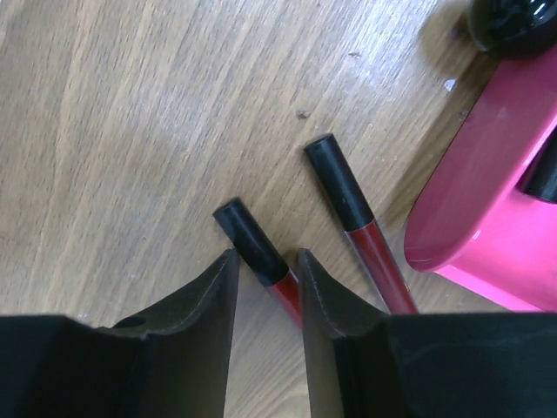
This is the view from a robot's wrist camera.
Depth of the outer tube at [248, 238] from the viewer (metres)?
0.140 metres
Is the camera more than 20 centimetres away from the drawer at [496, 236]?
no
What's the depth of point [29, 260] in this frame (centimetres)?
15.3 centimetres
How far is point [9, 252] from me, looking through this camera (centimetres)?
15.1 centimetres
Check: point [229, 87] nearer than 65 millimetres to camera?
no
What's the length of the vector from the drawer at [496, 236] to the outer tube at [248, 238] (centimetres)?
10.3 centimetres
